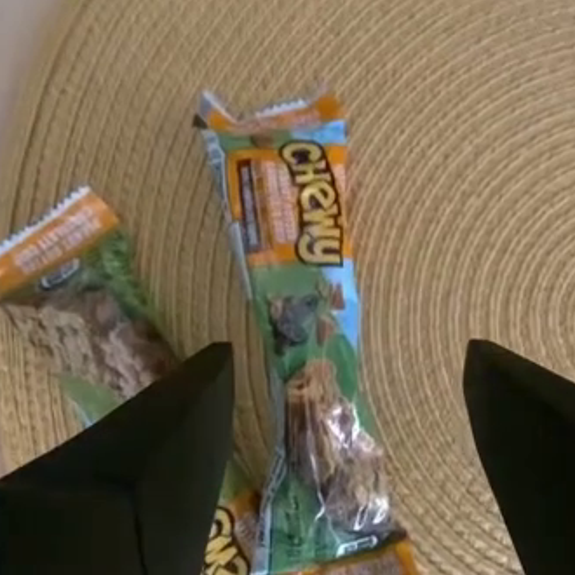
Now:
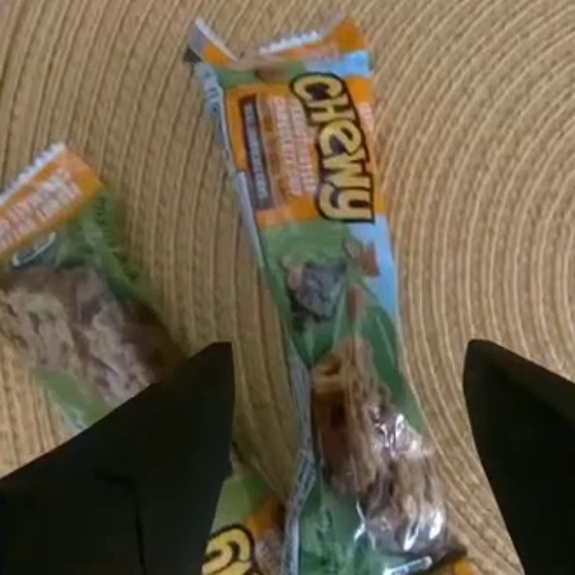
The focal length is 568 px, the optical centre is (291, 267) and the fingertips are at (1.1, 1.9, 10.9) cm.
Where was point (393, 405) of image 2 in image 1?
[352, 414]
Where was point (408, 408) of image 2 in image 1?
[364, 417]
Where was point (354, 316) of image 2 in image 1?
[322, 342]
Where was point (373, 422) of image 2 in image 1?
[334, 427]
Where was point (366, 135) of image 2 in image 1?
[339, 193]
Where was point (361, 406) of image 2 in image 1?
[325, 414]
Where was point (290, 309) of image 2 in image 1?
[271, 335]
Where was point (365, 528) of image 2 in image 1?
[324, 511]
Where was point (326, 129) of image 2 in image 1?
[306, 189]
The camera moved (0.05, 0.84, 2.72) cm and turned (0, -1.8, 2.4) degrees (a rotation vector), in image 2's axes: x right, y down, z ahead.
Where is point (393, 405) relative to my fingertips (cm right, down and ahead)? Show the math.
Match in image 1: (352, 414)
Lens distortion: small
Corrected for the turn = (352, 414) rotated by (0, 1.8, -2.4) degrees = (376, 412)
Shift in x = 376 − 393 = -17 px
Pixels from centre = 376 − 291 = 85 px
Depth = (focal length × move right − pixels from centre × move ahead) ÷ shift = (568 × 0.05 − 85 × 2.72) ÷ (-17) = (28.4 − 231.2) ÷ (-17) = -202.8 ÷ (-17) = 11.9 cm
Right of the camera = (x − centre x) × depth ÷ focal length = (393 − 291) × 11.9 ÷ 568 = 2.1 cm
Down from the camera = (y − centre y) × depth ÷ focal length = (405 − 267) × 11.9 ÷ 568 = 2.9 cm
Offset = (right, down, depth) − fingertips = (2.1, 2.9, 11.9) − (1.1, 1.9, 10.9) = (1.0, 1.0, 1.0) cm
If I closed now, would that point be between the fingertips? maybe
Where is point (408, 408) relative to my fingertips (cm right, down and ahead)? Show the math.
Match in image 1: (364, 417)
Lens distortion: small
Corrected for the turn = (364, 417) rotated by (0, 1.8, -2.4) degrees = (388, 414)
Shift in x = 388 − 408 = -20 px
Pixels from centre = 388 − 291 = 97 px
Depth = (focal length × move right − pixels from centre × move ahead) ÷ shift = (568 × 0.05 − 97 × 2.72) ÷ (-20) = (28.4 − 263.84) ÷ (-20) = -235.44 ÷ (-20) = 11.8 cm
Right of the camera = (x − centre x) × depth ÷ focal length = (408 − 291) × 11.8 ÷ 568 = 2.4 cm
Down from the camera = (y − centre y) × depth ÷ focal length = (408 − 267) × 11.8 ÷ 568 = 2.9 cm
Offset = (right, down, depth) − fingertips = (2.4, 2.9, 11.8) − (1.1, 1.9, 10.9) = (1.3, 1.0, 0.9) cm
If I closed now, would that point be between the fingertips? maybe
